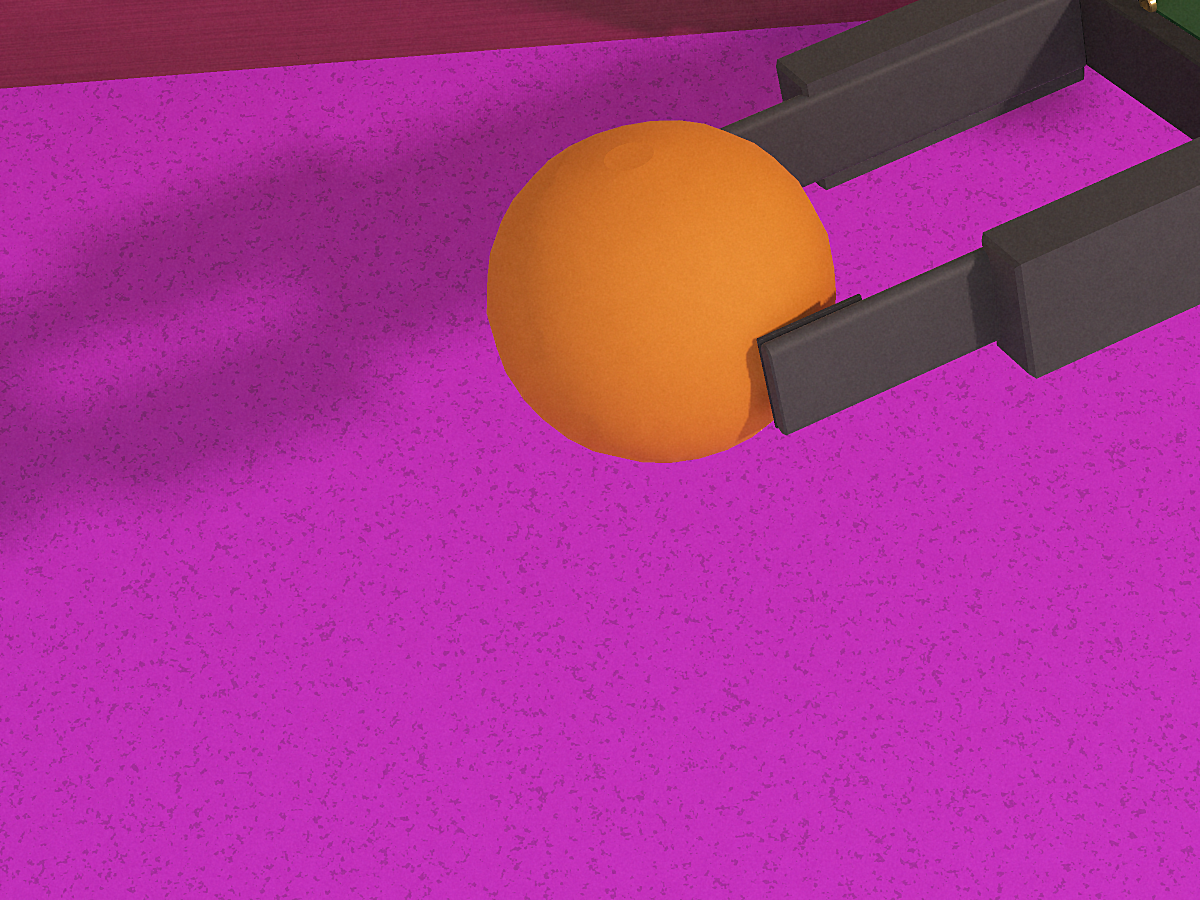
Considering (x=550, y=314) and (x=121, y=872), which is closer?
(x=550, y=314)

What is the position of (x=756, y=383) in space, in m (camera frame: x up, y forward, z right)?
(0.013, 0.518, 0.030)

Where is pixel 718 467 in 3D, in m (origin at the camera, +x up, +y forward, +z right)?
(-0.005, 0.806, 0.036)

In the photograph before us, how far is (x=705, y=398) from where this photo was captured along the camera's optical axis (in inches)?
20.31

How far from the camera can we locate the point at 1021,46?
0.594 meters

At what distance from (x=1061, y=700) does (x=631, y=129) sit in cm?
29.9

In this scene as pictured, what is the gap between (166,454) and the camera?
810 mm

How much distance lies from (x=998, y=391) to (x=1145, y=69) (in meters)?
0.248

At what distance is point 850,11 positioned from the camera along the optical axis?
885mm

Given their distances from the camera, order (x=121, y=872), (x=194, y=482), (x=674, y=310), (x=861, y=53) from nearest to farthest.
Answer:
(x=674, y=310), (x=861, y=53), (x=121, y=872), (x=194, y=482)

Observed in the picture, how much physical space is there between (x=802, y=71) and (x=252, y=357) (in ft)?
0.963

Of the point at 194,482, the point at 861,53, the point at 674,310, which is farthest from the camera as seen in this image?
the point at 194,482

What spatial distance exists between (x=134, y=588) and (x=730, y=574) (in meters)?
0.176

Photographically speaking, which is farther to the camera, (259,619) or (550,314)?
(259,619)

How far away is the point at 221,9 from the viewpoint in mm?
855

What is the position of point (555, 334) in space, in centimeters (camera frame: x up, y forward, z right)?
(2.2, 51.5, -0.9)

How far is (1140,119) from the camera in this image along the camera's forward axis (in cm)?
86.9

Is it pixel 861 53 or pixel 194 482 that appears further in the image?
pixel 194 482

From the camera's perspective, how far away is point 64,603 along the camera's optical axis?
0.785 m

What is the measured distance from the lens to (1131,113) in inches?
34.28

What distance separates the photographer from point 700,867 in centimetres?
74.3

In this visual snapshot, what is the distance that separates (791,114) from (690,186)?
7.2cm
